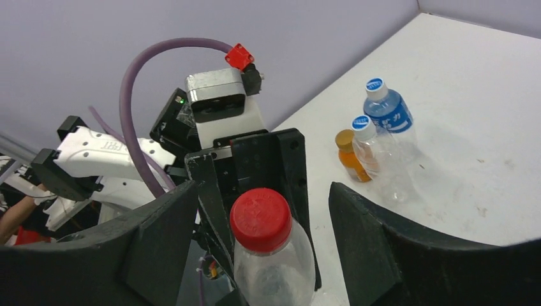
**Turn this photo 90° to the right: does the blue-and-white bottle cap seen at (376, 87) end up above or below the red cap seen at (259, 217)?**
Below

**Cropping away the upper part of the picture bit by bit, which of the blue-and-white bottle cap seen at (376, 87) or the small orange bottle seen at (344, 137) is the last to remain?**
The small orange bottle

**Nudging the small orange bottle seen at (344, 137) sideways with fingers on its left side in the camera's view: away from the gripper or toward the gripper?**
Away from the gripper

**Using a depth slice that isolates whichever of the red cap seen at (259, 217) and the small orange bottle seen at (344, 137) is nearer, would the slice exclude the small orange bottle seen at (344, 137)?**
Yes

**If the gripper must move away from the blue-and-white bottle cap seen at (376, 87), should it shift right or left in this view?**
Left

**Say the blue-labelled bottle seen at (386, 108) is blown leftward. Does it drift toward the middle or the edge of the image?**
The middle

